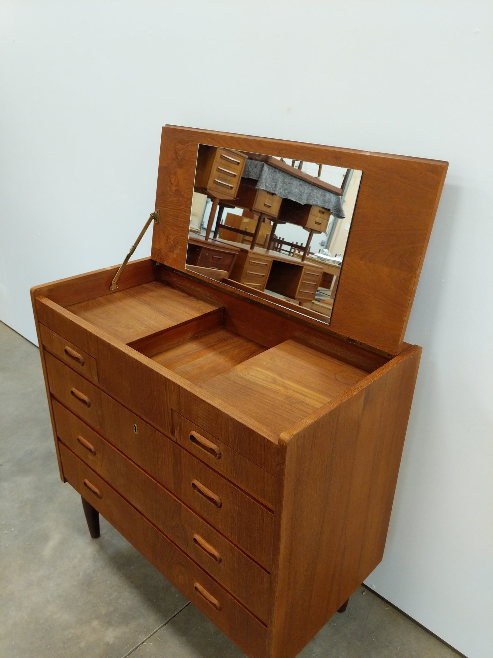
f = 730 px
For the log: distance between the rectangular mirror at <272, 225> and the wooden drawer at <168, 464>? Roughly is fine. Tell me briefly.
Answer:
About 60 centimeters.
Could you tell me how far apart the flip-up lid at <367, 225> and the interior compartment at <141, 310> really are? Roughly is fine. Tell me briefly.
Answer:
Around 64 centimeters, point to point.
Is the interior compartment at <141, 310> at less than 80 centimeters from the camera? Answer yes or no.
Answer:
No.
Taking depth into account, what's the distance between the point at <73, 155> and the point at <279, 277>? Roughly is fine. Tell me briefly.
Answer:
roughly 112 centimeters
